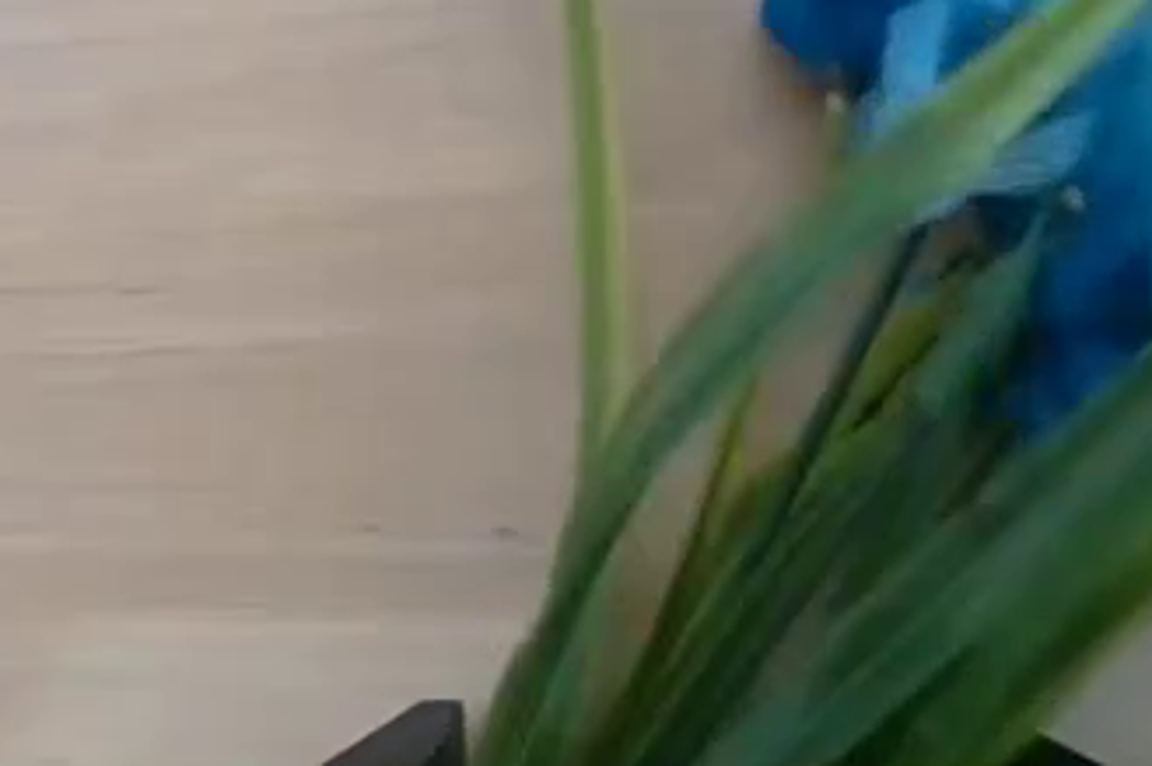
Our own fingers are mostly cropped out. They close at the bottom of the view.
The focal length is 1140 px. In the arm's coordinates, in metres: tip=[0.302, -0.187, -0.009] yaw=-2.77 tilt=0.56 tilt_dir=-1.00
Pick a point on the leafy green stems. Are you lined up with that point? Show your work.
Leafy green stems: pixel (814, 620)
Going straight down, the gripper lands at: (718, 743)
Gap right in the picture ~ 0.009 m
Gap up in the picture ~ 0.010 m
Picture right, in the arm's axes = (cos(yaw), sin(yaw)) = (cos(-2.77), sin(-2.77)) = (-0.932, -0.363)
Picture up, in the arm's axes = (-sin(yaw), cos(yaw)) = (0.363, -0.932)
Move = gap right * picture right + gap up * picture up = 0.009 * (-0.932, -0.363) + 0.010 * (0.363, -0.932) = (-0.005, -0.013) m
New position = tip + move = (0.302, -0.187) + (-0.005, -0.013) = (0.297, -0.200) m
Distance to move = sqrt((-0.005)**2 + (-0.013)**2) = 0.014 m
Lined up (within 0.02 m)? 0.014 < 0.02, so yes
